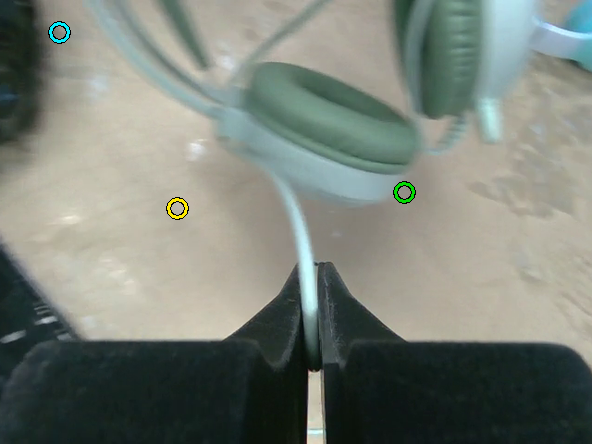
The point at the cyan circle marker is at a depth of 0.383 m.
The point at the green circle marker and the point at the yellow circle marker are 0.214 m apart.
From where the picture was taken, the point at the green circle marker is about 0.385 m away.
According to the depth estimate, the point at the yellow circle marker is 0.374 m from the camera.
